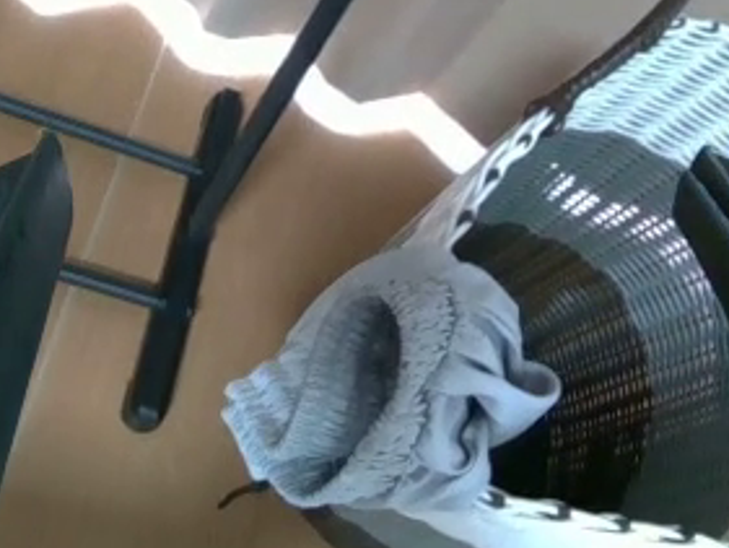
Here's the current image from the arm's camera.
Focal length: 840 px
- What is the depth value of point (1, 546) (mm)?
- Around 701mm.
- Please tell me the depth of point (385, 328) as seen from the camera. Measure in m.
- The depth is 0.410m.
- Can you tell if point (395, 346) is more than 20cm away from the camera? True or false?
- true
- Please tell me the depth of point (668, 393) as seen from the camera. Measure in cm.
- About 86.5cm from the camera.
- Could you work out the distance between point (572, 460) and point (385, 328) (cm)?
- 58.8cm or so.
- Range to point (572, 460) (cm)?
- Depth: 93.1cm.
